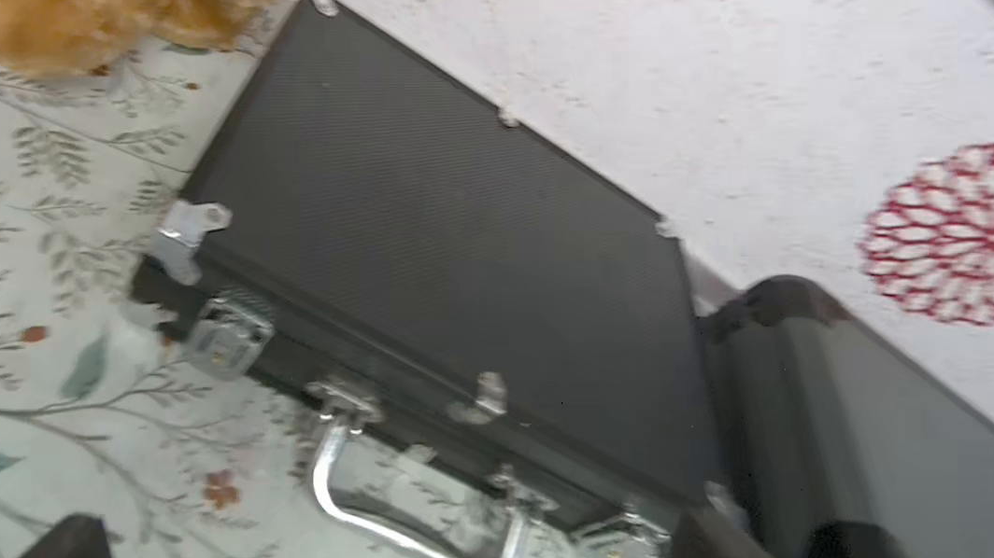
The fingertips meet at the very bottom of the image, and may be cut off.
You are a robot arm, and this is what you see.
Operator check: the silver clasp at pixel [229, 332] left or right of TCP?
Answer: The silver clasp at pixel [229, 332]? left.
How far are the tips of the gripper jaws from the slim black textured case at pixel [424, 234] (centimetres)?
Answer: The gap is 20.3 centimetres.
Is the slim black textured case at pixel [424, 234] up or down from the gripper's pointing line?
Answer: Move down.
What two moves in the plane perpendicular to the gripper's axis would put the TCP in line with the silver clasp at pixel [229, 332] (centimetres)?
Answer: Move 6.9 centimetres to the left and 7.0 centimetres down.
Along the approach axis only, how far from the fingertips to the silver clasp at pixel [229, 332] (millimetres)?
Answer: About 132 millimetres.
